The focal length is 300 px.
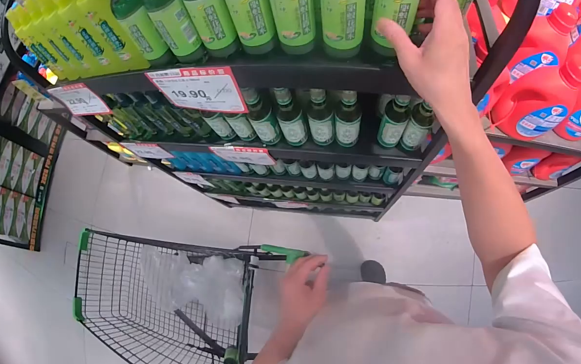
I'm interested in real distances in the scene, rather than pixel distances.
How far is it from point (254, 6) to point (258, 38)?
0.053m

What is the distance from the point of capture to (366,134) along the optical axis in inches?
23.98

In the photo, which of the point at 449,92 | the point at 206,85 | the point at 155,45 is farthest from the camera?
the point at 206,85

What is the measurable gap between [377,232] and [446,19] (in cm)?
133.4

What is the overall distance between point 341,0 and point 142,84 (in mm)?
413

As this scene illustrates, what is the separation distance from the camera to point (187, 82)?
0.399m

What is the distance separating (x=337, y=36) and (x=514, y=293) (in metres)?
0.342

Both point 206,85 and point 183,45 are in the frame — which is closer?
point 183,45

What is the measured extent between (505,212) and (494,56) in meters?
0.179

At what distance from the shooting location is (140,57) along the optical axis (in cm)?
38.2

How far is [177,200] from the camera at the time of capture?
5.709 feet

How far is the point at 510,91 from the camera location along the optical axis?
55.0cm

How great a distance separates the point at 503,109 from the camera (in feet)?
1.955

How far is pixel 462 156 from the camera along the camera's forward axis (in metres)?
0.276

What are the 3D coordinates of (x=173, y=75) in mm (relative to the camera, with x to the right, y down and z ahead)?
(-170, -147, 384)

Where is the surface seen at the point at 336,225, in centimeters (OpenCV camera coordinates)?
(23.1, 22.1, 151.0)

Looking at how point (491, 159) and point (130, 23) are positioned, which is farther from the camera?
point (130, 23)

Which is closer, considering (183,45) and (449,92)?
(449,92)

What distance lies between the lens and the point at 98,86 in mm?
513

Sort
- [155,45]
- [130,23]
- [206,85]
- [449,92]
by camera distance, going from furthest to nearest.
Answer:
[206,85] > [155,45] > [130,23] > [449,92]

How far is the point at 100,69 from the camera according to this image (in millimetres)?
411

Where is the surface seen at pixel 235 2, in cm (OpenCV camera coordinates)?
(-6.7, -19.4, 28.2)

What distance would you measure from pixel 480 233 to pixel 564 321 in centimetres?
16.4
